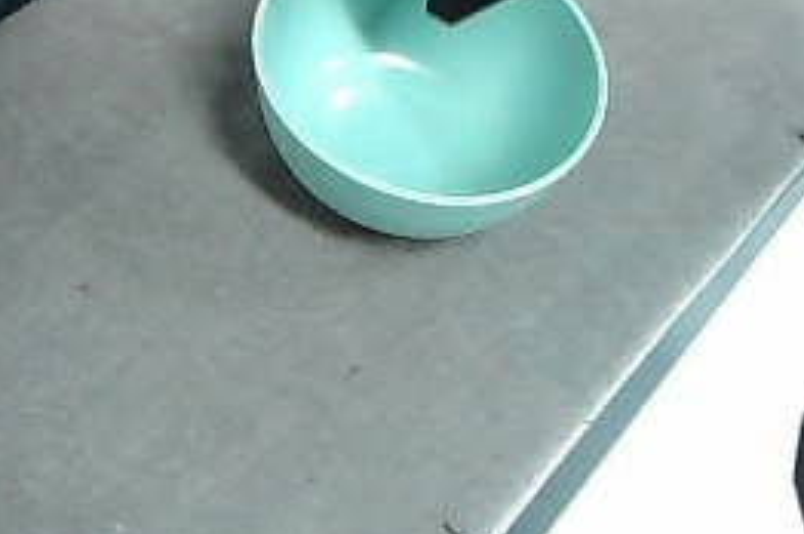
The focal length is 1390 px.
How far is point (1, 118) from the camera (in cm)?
49.0
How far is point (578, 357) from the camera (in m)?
0.46
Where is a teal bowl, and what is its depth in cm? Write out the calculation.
Position in the image: (418, 124)
Opposite edges: (259, 10), (578, 161)
Span in pixels = sqrt((578 - 259)^2 + (161 - 10)^2) = 353 px
Real span: about 11.8 cm
Depth = focal length * real span / span in pixels = 1390 * 11.8 / 353 = 46.5 cm
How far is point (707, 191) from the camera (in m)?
0.51
